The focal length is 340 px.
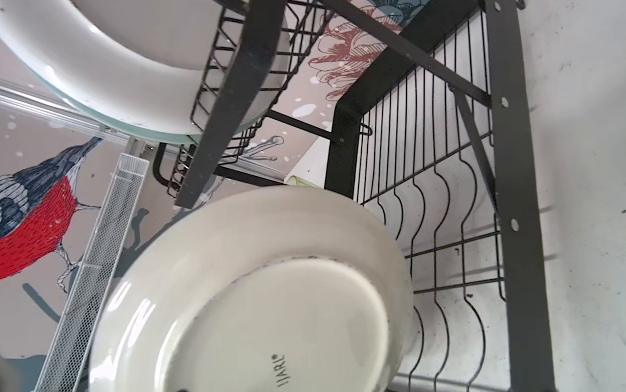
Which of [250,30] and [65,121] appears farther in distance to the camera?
[65,121]

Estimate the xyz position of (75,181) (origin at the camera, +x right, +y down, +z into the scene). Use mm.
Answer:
(-497, -26, 818)

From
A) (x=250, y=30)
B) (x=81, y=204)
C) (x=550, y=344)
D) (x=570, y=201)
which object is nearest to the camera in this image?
(x=250, y=30)

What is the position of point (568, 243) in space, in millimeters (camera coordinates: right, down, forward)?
(190, 33, 225)

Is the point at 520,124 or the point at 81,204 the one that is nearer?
the point at 520,124

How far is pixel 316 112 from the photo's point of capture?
78.8 centimetres

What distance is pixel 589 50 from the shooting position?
0.815 ft

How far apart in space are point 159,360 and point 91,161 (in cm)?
79.7

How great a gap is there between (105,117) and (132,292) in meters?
0.124

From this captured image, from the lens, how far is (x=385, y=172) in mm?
451

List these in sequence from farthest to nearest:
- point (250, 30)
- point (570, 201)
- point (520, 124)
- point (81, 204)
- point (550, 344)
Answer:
point (81, 204) > point (520, 124) > point (570, 201) > point (550, 344) > point (250, 30)

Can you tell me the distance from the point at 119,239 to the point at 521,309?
761mm

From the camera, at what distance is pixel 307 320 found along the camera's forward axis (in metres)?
0.199

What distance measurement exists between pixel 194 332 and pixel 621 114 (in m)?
0.302

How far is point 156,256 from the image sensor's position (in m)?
0.182

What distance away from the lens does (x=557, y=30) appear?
0.281m

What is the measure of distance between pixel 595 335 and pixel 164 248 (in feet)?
0.874

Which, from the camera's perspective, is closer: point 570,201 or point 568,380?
point 568,380

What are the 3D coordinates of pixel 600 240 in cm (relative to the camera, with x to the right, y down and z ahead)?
(19.8, 2.9, 20.6)

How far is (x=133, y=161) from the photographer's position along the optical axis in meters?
0.777

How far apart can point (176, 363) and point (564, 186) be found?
28.3 centimetres

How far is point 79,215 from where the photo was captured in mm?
798

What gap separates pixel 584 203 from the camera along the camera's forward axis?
221 millimetres
